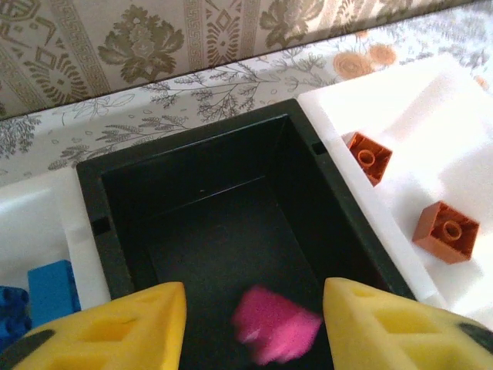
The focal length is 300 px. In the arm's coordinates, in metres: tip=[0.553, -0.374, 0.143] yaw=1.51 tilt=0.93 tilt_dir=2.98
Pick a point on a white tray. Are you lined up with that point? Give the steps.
White tray: pixel (424, 108)
Where the gripper would land if it went straight down: (231, 316)
Offset right in the picture ≈ 0.138 m
Offset up in the picture ≈ 0.139 m
Picture right, in the arm's axes = (cos(yaw), sin(yaw)) = (cos(1.51), sin(1.51)) = (0.061, 0.998)
Picture up, in the arm's axes = (-sin(yaw), cos(yaw)) = (-0.998, 0.061)
Move = offset right × picture right + offset up × picture up = 0.138 × (0.061, 0.998) + 0.139 × (-0.998, 0.061) = (-0.130, 0.146) m
Goal = tip + move = (0.553, -0.374) + (-0.130, 0.146) = (0.423, -0.228) m
Length of the move = √((-0.130)² + 0.146²) = 0.195 m
Lined up (within 0.02 m)? 0.195 ≥ 0.02, so no
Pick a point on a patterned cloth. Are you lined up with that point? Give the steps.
Patterned cloth: pixel (48, 140)
Where the gripper would land if it went straight down: (231, 316)
Offset right in the picture ≈ -0.143 m
Offset up in the picture ≈ 0.123 m
Picture right, in the arm's axes = (cos(yaw), sin(yaw)) = (cos(1.51), sin(1.51)) = (0.061, 0.998)
Picture up, in the arm's axes = (-sin(yaw), cos(yaw)) = (-0.998, 0.061)
Move = offset right × picture right + offset up × picture up = -0.143 × (0.061, 0.998) + 0.123 × (-0.998, 0.061) = (-0.131, -0.135) m
Goal = tip + move = (0.553, -0.374) + (-0.131, -0.135) = (0.422, -0.509) m
Length of the move = √((-0.131)² + (-0.135)²) = 0.188 m
Lined up (within 0.02 m)? 0.188 ≥ 0.02, so no
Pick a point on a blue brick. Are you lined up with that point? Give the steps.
Blue brick: pixel (51, 283)
Where the gripper would land if it went straight down: (231, 316)
Offset right in the picture ≈ -0.098 m
Offset up in the picture ≈ 0.014 m
Picture right, in the arm's axes = (cos(yaw), sin(yaw)) = (cos(1.51), sin(1.51)) = (0.061, 0.998)
Picture up, in the arm's axes = (-sin(yaw), cos(yaw)) = (-0.998, 0.061)
Move = offset right × picture right + offset up × picture up = -0.098 × (0.061, 0.998) + 0.014 × (-0.998, 0.061) = (-0.020, -0.097) m
Goal = tip + move = (0.553, -0.374) + (-0.020, -0.097) = (0.533, -0.471) m
Length of the move = √((-0.020)² + (-0.097)²) = 0.099 m
Lined up (within 0.02 m)? 0.099 ≥ 0.02, so no
